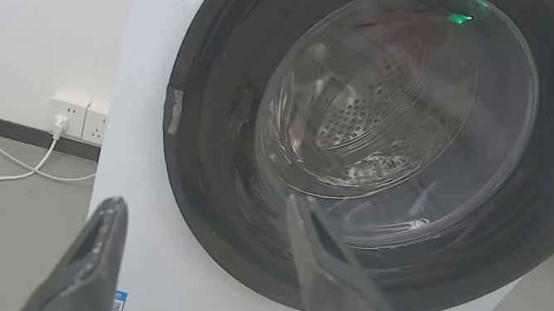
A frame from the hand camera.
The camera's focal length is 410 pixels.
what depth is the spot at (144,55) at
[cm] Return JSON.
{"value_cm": 40.6}

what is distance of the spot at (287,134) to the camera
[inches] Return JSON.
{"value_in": 19.5}

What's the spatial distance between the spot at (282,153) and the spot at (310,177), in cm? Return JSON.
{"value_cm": 5.7}

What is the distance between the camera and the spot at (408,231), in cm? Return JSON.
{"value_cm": 54.9}

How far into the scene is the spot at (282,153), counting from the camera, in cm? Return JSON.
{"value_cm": 50.4}

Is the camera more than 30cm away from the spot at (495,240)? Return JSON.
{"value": true}

